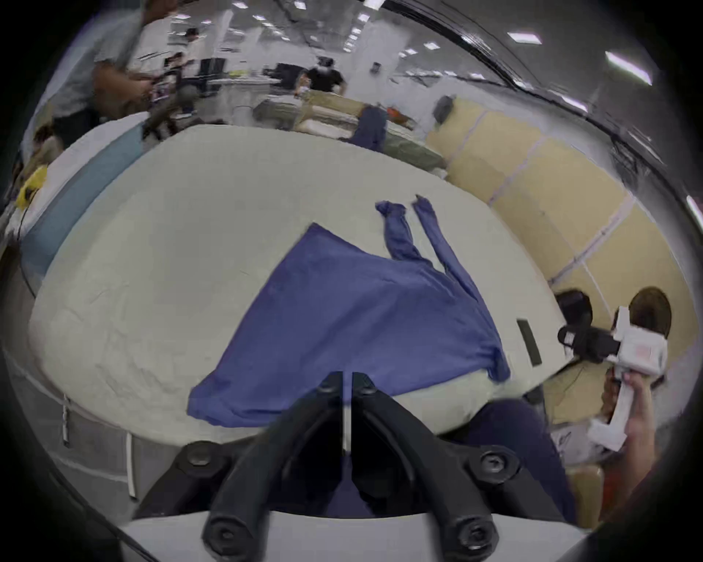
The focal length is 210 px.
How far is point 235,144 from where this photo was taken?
57.9 centimetres

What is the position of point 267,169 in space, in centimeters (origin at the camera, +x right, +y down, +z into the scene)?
(-25.1, -33.5, 52.7)

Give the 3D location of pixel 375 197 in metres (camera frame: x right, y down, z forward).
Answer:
(0.076, -0.268, 0.622)

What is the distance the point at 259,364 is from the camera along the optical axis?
24.6 cm

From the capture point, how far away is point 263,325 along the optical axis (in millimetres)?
280

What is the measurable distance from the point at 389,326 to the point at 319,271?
15.7 cm

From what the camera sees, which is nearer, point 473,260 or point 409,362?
point 409,362

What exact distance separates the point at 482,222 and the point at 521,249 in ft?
1.305

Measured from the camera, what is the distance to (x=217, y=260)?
0.310 m

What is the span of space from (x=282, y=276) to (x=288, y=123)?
6.646ft

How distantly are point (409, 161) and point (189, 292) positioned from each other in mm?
2276

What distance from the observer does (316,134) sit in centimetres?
107.1

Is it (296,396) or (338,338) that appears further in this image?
(338,338)

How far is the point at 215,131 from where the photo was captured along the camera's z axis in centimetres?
62.1

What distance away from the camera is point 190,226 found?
1.070ft

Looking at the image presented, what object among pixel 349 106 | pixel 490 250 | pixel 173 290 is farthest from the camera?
pixel 349 106

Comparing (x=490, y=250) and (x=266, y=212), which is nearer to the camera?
(x=266, y=212)

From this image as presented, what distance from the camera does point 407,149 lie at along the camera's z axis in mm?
1797

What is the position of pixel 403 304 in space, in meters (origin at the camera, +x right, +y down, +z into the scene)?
(0.098, 0.042, 0.387)

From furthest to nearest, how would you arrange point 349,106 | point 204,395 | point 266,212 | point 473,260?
1. point 349,106
2. point 473,260
3. point 266,212
4. point 204,395

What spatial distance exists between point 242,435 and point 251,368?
92 mm

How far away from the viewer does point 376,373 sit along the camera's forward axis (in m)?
0.290

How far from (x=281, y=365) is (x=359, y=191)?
542mm
